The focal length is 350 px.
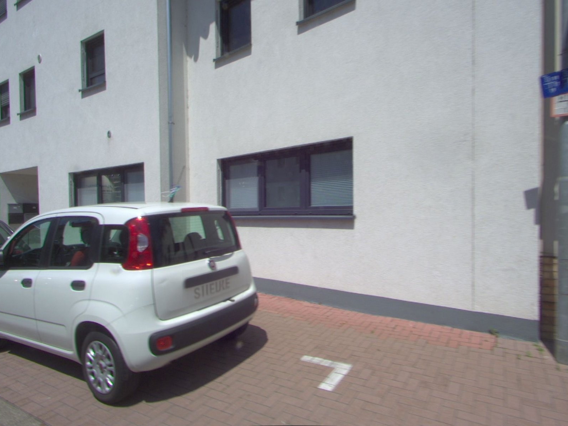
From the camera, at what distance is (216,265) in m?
3.08

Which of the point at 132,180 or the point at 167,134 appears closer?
the point at 167,134

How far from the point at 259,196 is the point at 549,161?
4.16 m

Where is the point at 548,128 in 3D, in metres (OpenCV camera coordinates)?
(2.71, -0.83, 3.53)

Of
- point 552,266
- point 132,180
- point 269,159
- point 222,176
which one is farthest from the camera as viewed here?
point 132,180

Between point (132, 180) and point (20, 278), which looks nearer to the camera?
point (20, 278)

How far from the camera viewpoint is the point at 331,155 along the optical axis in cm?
537

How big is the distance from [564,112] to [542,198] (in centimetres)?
86

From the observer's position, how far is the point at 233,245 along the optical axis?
138 inches

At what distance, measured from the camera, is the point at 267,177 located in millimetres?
6189

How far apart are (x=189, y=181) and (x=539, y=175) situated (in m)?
5.93

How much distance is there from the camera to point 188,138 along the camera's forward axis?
728 centimetres

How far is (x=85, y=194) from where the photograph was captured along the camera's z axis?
345 inches

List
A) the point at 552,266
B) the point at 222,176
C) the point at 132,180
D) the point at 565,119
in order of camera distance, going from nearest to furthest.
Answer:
the point at 565,119 < the point at 552,266 < the point at 222,176 < the point at 132,180

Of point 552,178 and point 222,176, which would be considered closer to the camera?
point 552,178

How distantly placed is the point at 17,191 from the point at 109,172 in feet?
18.5

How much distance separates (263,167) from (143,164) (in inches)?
108

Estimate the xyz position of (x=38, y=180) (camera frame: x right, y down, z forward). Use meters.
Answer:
(-8.16, -1.02, 11.77)

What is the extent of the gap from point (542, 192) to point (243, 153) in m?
4.42

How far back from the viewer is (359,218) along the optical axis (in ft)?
15.6

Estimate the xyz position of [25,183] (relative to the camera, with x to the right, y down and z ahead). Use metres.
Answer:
(-8.39, -0.93, 11.48)

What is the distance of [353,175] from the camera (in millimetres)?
5073

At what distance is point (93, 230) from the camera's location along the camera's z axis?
3236 mm
